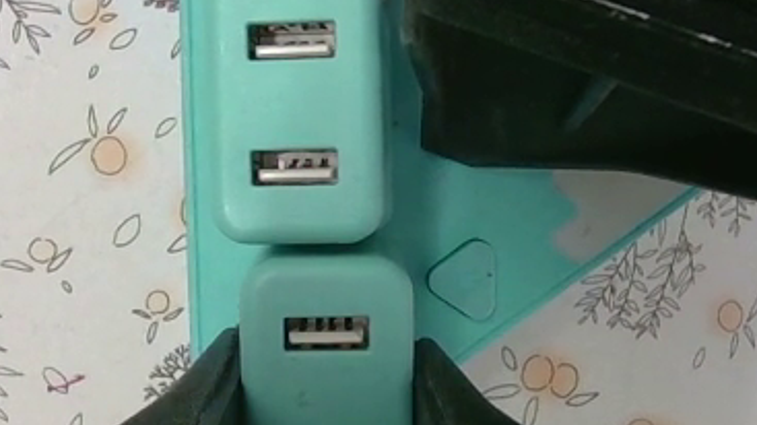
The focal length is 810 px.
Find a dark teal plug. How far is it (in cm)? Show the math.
Location: (328, 399)
Endpoints: (244, 386), (411, 386)
Apparent size = 411 − 244 = 167 px
Actual size ≈ 2.4 cm
Distance = focal length × actual size ÷ apparent size = 810 × 2.4 ÷ 167 = 11.6 cm
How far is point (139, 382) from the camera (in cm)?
19.3
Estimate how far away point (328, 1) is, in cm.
11.5
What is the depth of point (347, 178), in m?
0.117
